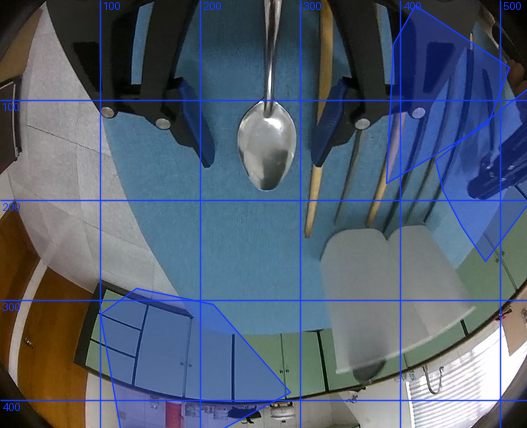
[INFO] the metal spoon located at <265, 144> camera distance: 11.4 cm
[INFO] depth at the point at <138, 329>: 108.8 cm
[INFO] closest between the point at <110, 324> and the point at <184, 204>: the point at <184, 204>
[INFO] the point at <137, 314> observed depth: 117.0 cm
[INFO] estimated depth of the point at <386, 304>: 11.6 cm
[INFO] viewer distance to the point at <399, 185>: 14.8 cm
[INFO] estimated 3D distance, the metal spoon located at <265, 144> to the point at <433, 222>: 22.3 cm
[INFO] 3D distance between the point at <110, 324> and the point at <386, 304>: 164.0 cm
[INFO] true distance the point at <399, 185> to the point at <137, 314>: 166.5 cm
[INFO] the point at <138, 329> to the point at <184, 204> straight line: 151.7 cm
